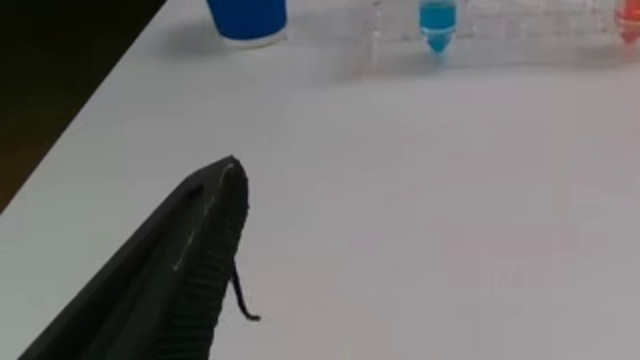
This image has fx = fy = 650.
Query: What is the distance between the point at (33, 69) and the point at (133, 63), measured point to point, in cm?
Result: about 192.1cm
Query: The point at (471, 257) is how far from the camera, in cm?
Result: about 33.3cm
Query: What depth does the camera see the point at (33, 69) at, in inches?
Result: about 90.6in
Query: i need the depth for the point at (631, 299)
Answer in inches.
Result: about 11.6in
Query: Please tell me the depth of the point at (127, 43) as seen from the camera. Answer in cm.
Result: about 236.7cm
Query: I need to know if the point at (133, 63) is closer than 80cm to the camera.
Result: yes
